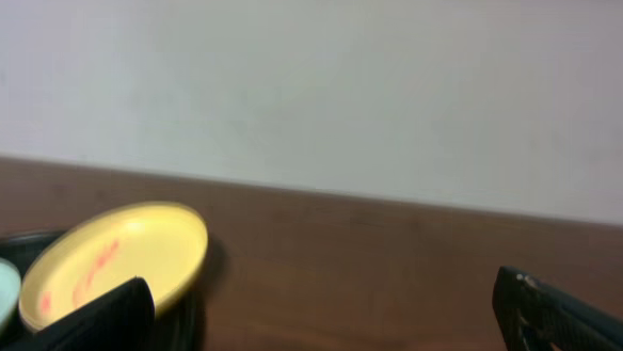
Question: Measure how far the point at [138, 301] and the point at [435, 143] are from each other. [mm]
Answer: Approximately 570 millimeters.

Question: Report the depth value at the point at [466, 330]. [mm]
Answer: It's roughly 360 millimeters from the lens.

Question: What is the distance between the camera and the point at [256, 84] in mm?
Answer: Maybe 589 millimeters.

